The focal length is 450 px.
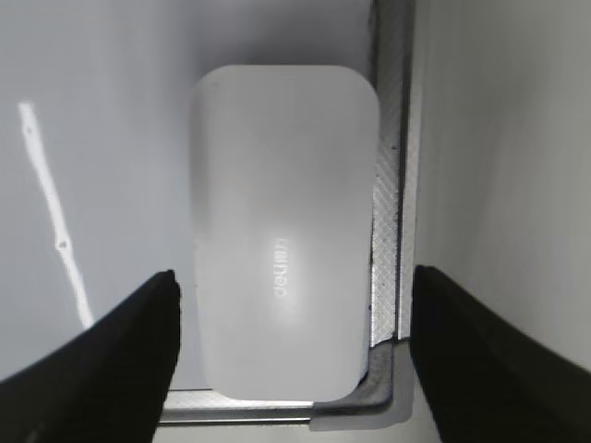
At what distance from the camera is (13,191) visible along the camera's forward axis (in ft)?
0.645

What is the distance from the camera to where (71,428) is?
6.5 centimetres

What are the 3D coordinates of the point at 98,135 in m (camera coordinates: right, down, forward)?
(-0.081, -0.028, 0.186)

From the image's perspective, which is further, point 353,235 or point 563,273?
point 563,273

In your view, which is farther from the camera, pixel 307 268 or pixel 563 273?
pixel 563 273

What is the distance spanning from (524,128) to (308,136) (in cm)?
9.1

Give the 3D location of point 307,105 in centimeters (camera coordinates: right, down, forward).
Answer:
(0.3, -3.3, 14.9)

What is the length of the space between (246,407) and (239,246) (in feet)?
0.351

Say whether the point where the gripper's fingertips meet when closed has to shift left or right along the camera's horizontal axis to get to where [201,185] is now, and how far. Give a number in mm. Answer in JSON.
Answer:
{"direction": "left", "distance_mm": 33}

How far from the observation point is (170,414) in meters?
0.229

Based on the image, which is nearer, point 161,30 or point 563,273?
point 161,30

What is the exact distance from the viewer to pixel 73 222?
200mm

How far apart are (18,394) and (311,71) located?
0.116 m

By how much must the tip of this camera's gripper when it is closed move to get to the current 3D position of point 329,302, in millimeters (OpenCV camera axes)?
(13, 11, 49)

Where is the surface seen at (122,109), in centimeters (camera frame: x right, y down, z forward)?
(-7.0, -3.8, 18.2)

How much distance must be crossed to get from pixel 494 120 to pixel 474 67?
0.023 meters

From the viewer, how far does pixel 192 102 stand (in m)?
0.153

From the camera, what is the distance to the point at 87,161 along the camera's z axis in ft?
0.624

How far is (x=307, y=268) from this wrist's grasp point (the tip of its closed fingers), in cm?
4.4

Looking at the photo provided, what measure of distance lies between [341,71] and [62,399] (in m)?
0.117

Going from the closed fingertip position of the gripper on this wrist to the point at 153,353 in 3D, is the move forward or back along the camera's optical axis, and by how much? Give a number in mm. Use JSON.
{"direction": "back", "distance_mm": 20}

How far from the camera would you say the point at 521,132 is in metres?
0.181

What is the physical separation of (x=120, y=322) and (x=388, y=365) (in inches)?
5.85

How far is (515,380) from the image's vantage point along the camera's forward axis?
0.071m

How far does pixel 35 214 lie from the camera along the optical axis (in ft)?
0.655
